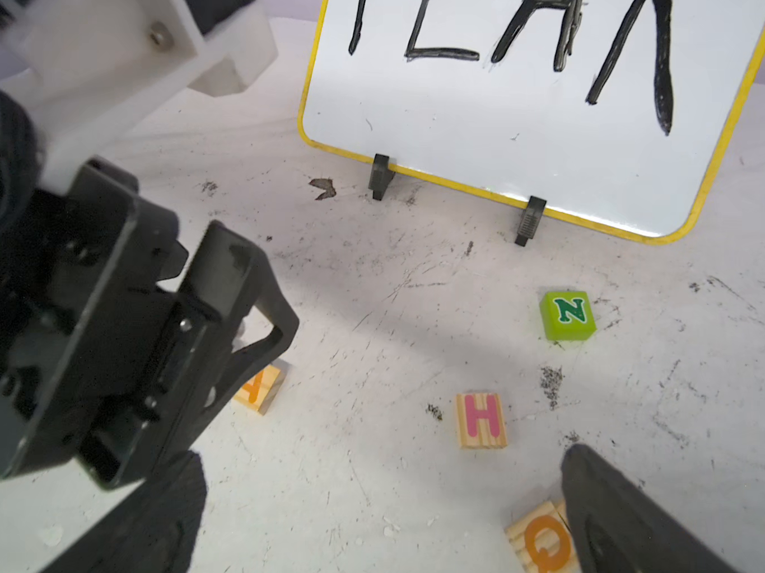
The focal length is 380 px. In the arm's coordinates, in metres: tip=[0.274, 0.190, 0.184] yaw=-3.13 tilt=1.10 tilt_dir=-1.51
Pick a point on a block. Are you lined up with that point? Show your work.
Block: at (261, 389)
Where the gripper would land if it went straight down: (403, 517)
Gap right in the picture ~ -0.097 m
Gap up in the picture ~ 0.070 m
Picture right, in the arm's axes = (cos(yaw), sin(yaw)) = (cos(-3.13), sin(-3.13)) = (-1.000, -0.012)
Picture up, in the arm's axes = (-sin(yaw), cos(yaw)) = (0.012, -1.000)
Move = gap right * picture right + gap up * picture up = -0.097 * (-1.000, -0.012) + 0.070 * (0.012, -1.000) = (0.098, -0.069) m
Target = tip + move = (0.274, 0.190) + (0.098, -0.069) = (0.372, 0.121) m
Distance to move = sqrt(0.098**2 + (-0.069)**2) = 0.120 m
Lined up (within 0.02 m)? 0.120 >= 0.02, so no
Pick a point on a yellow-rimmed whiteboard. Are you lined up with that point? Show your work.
Yellow-rimmed whiteboard: at (516, 117)
Where the gripper would land if it went straight down: (403, 517)
Gap right in the picture ~ 0.105 m
Gap up in the picture ~ 0.256 m
Picture right, in the arm's axes = (cos(yaw), sin(yaw)) = (cos(-3.13), sin(-3.13)) = (-1.000, -0.012)
Picture up, in the arm's axes = (-sin(yaw), cos(yaw)) = (0.012, -1.000)
Move = gap right * picture right + gap up * picture up = 0.105 * (-1.000, -0.012) + 0.256 * (0.012, -1.000) = (-0.102, -0.257) m
Target = tip + move = (0.274, 0.190) + (-0.102, -0.257) = (0.172, -0.067) m
Distance to move = sqrt((-0.102)**2 + (-0.257)**2) = 0.277 m
Lined up (within 0.02 m)? 0.277 >= 0.02, so no
